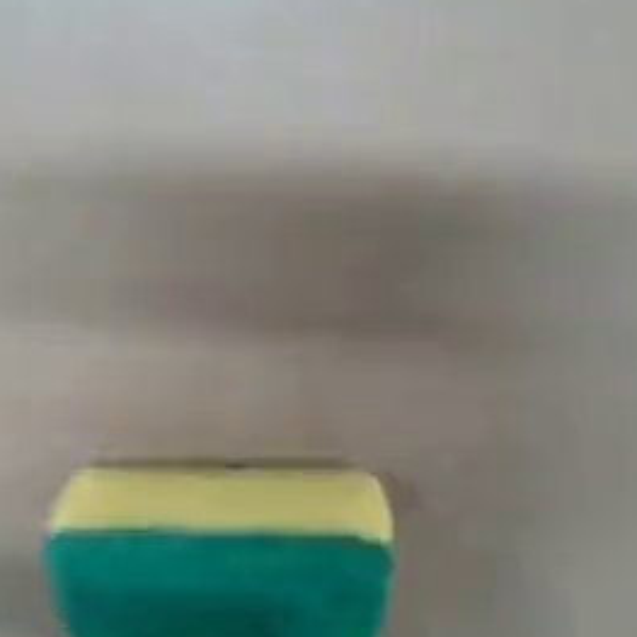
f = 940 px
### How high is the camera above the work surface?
about 19.6 cm

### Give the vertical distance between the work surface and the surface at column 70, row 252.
about 0.0 cm

